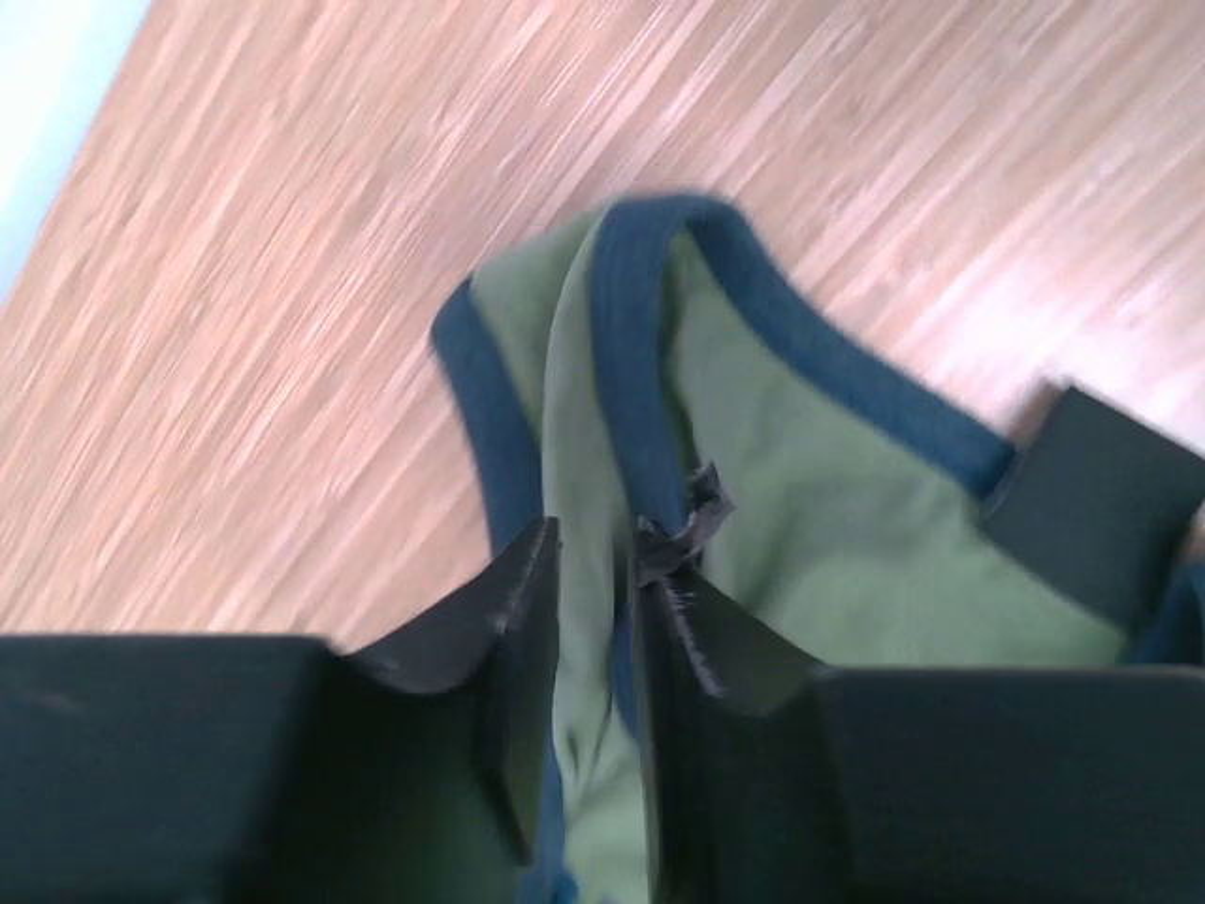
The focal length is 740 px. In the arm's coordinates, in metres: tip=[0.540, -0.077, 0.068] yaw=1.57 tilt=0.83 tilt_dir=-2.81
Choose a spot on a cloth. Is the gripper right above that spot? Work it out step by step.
Cloth: pixel (633, 349)
Spot straight below the gripper: (633, 515)
Offset right in the picture: about 0.000 m
Offset up in the picture: about 0.039 m
Picture right, in the arm's axes = (cos(yaw), sin(yaw)) = (cos(1.57), sin(1.57)) = (0.001, 1.000)
Picture up, in the arm's axes = (-sin(yaw), cos(yaw)) = (-1.000, 0.001)
Move = offset right * picture right + offset up * picture up = 0.000 * (0.001, 1.000) + 0.039 * (-1.000, 0.001) = (-0.039, 0.000) m
Target = tip + move = (0.540, -0.077) + (-0.039, 0.000) = (0.501, -0.077) m
Distance to move = sqrt((-0.039)^2 + 0.000^2) = 0.039 m
Lined up (within 0.02 m)? 0.039 >= 0.02, so no
